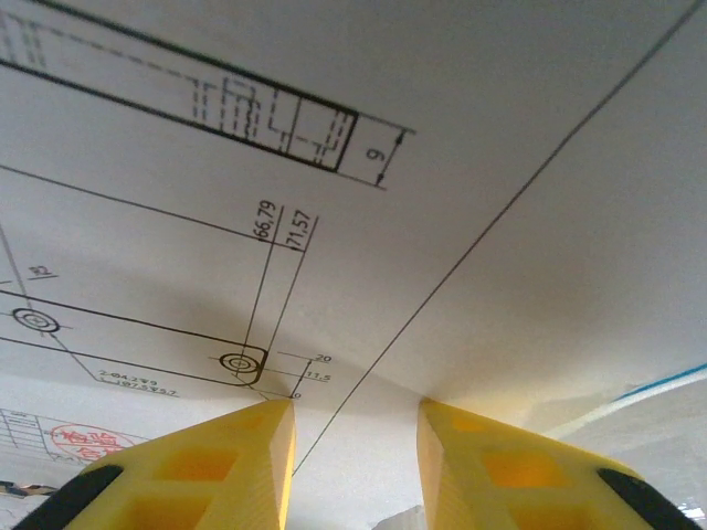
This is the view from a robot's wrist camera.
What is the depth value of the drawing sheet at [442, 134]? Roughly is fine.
0.04 m
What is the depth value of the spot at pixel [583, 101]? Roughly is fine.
0.04 m
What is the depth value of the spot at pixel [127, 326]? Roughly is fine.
0.08 m
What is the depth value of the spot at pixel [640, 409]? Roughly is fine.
0.09 m
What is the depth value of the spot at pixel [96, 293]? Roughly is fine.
0.07 m
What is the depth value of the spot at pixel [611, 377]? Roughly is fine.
0.08 m
